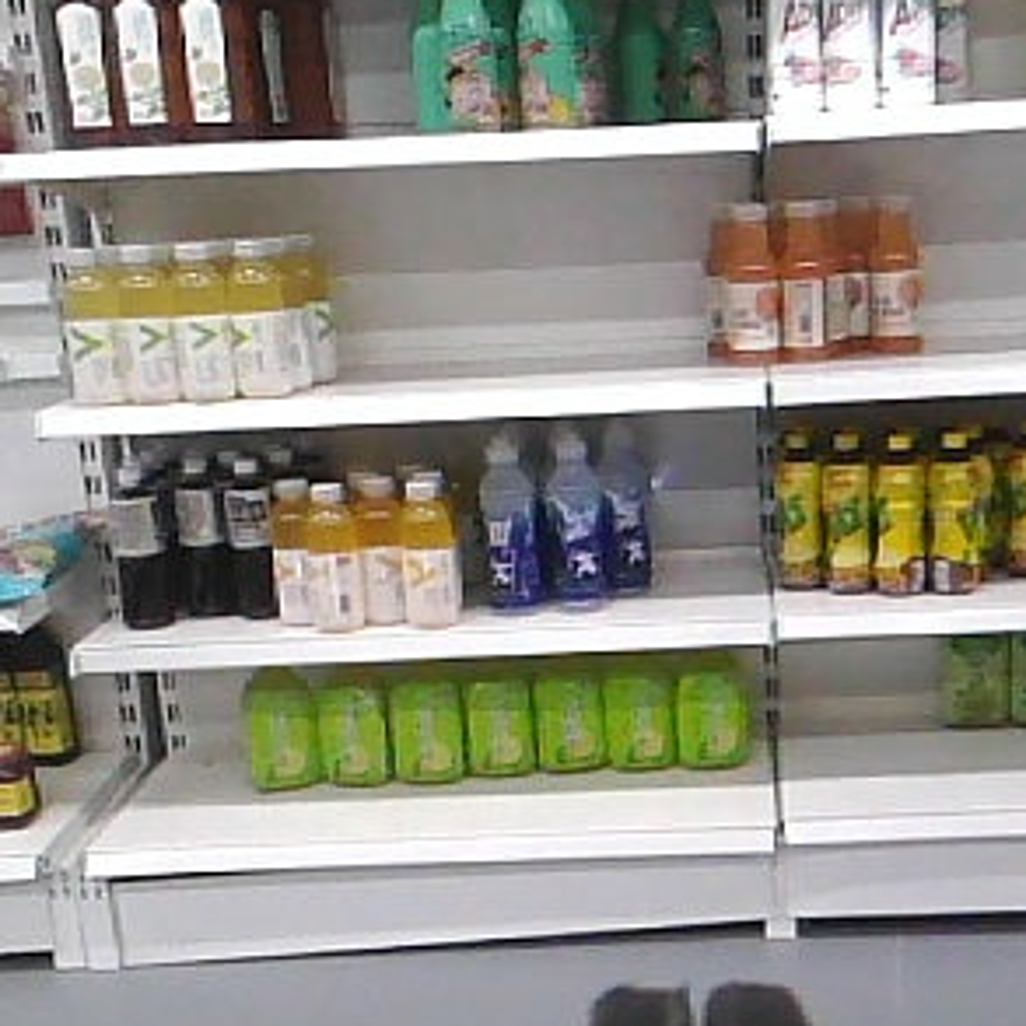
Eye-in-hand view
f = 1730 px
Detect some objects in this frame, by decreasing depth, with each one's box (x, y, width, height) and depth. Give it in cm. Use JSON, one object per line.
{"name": "green plastic bottle", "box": [242, 665, 80, 126], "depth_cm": 232.2}
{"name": "clear water bottle", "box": [599, 420, 56, 175], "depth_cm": 223.5}

